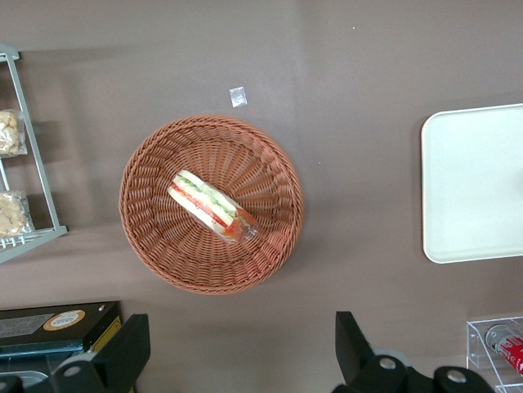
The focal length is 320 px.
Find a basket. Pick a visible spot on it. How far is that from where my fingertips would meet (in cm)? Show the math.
Where the fingertips would meet: at (240, 303), depth ≈ 16.3 cm
Basket: at (148, 237), depth ≈ 54.3 cm
Forward = object depth - fingertip depth = 54.3 - 16.3 = 38.0 cm
Right of the fingertips ≈ -18.6 cm
Down from the fingertips ≈ 1.0 cm
Straight-line distance = √(forward² + right² + down²) = √(38.0² + (-18.6)² + 1.0²) = 42.3 cm
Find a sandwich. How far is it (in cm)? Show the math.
Position in the image: (211, 207)
Opposite edges: (202, 221), (223, 194)
Apparent size = √((223 - 202)² + (221 - 194)²) = 34 px
Physical size ≈ 5.1 cm
Depth = focal length × physical size / apparent size = 320 × 5.1 / 34 = 48.0 cm
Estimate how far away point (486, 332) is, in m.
0.59
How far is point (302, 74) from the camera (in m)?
0.52
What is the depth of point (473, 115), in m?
0.53
